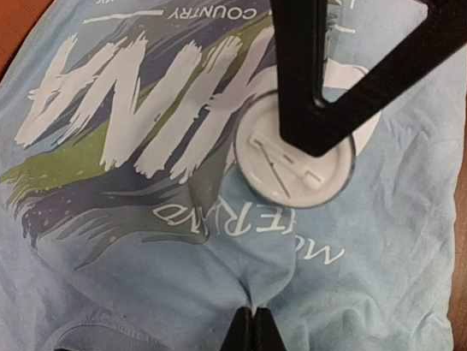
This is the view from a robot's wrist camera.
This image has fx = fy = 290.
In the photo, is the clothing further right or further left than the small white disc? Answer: left
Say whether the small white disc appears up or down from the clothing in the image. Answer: up
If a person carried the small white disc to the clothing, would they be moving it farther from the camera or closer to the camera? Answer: farther
